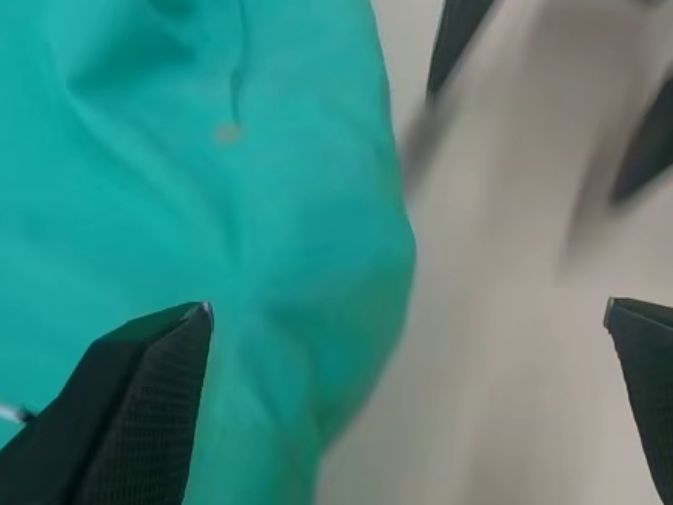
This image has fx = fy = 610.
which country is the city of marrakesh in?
marrakesh is in morocco.

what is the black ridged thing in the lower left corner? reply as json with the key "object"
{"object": "gripper finger"}

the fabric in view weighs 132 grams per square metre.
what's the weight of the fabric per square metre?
the fabric weighs 132 grams per square metre.

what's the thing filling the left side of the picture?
it looks like a piece of smooth, loosely creased cloth.

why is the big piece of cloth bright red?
it's not red, it's teal green.

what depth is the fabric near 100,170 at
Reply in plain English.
Roughly 18.4 cm from the viewpoint.

